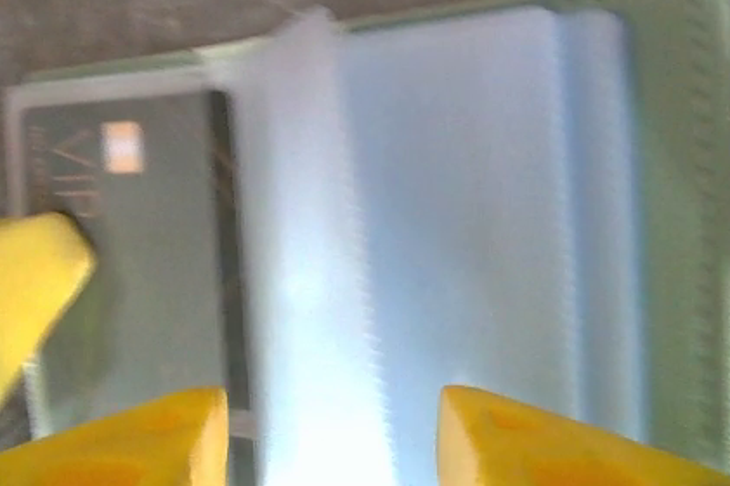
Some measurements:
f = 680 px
Is the dark credit card at [144, 257] left or right of the robot hand?
Left.
Given the gripper's current pointing direction, how far ahead of the fingertips is the dark credit card at [144, 257]? Use centimetres. Write numbers in words.
Six centimetres.
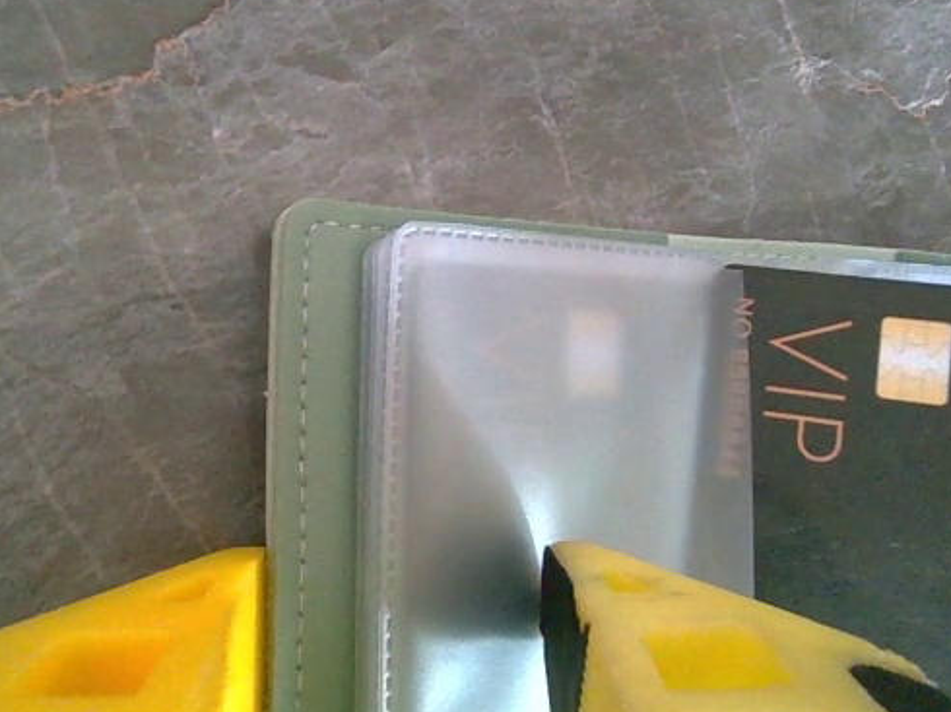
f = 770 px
Is the sage-green card holder at [305, 476] left or right of the robot hand?
Left.
